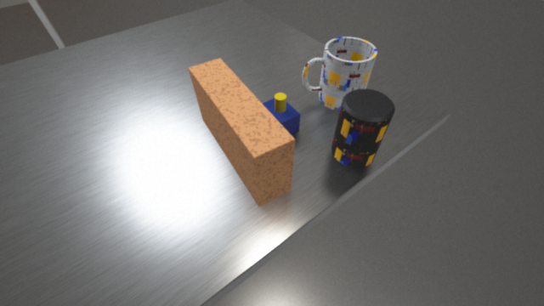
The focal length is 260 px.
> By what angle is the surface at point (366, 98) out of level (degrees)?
0
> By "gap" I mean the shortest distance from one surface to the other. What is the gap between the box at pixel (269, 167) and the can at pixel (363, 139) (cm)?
9.8
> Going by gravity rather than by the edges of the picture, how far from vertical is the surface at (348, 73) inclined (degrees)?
0
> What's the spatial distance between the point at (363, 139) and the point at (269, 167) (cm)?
15.1
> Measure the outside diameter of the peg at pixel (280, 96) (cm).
2.1
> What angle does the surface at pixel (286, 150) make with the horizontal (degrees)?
90
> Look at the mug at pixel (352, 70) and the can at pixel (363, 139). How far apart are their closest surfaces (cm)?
7.2
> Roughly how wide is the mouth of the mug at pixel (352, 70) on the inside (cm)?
8.4
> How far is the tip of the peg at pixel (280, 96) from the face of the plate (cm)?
2.8
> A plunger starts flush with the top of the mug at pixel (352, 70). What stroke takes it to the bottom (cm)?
10.0
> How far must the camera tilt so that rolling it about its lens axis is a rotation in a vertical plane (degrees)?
49
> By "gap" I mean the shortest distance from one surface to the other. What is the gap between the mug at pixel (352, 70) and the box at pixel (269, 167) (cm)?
14.1
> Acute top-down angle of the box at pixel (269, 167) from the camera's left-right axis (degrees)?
59
